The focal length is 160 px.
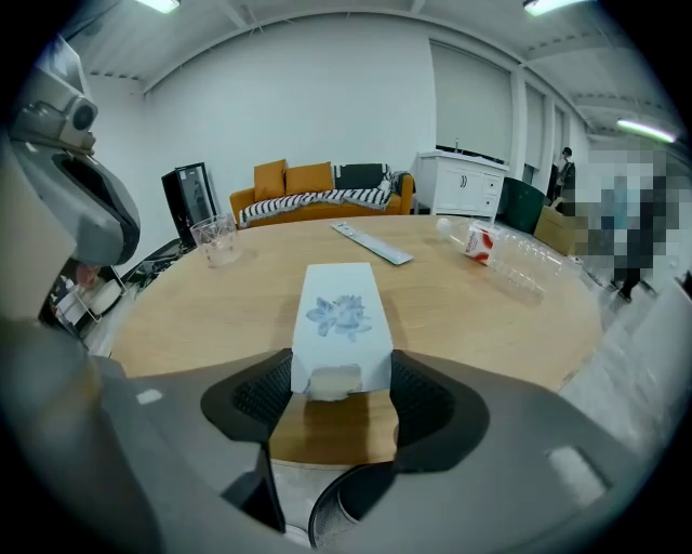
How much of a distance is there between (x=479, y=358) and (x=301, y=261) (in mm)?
272

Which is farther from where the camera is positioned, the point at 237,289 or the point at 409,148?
the point at 409,148

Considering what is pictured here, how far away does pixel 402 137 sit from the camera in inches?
60.07

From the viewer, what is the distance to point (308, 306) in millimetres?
113

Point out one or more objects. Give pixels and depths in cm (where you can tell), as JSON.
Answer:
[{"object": "orange sofa", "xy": [315, 190]}, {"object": "flat wrapped strip", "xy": [372, 243], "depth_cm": 30.8}, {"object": "clear plastic bottle", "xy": [504, 254]}, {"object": "carton", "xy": [340, 319], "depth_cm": 10.7}, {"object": "dark round mesh container", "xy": [344, 506]}]

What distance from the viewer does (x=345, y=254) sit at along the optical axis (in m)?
0.284

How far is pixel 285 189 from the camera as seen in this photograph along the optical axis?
1.639m

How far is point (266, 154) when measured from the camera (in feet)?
5.239

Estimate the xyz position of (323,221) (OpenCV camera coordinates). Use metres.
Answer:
(-0.056, -0.148, 0.462)

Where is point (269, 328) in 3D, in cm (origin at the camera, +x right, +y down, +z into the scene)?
(-7.8, 6.0, 16.2)

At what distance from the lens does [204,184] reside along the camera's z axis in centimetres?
162.0

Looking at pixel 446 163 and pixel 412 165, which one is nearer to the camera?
pixel 446 163

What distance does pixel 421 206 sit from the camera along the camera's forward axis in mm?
1945

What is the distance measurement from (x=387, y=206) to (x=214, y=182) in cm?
224.7

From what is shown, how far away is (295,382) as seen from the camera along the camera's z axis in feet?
0.273

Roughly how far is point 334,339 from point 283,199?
1617 millimetres

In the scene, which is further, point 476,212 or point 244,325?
point 476,212

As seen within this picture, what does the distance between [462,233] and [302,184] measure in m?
1.734
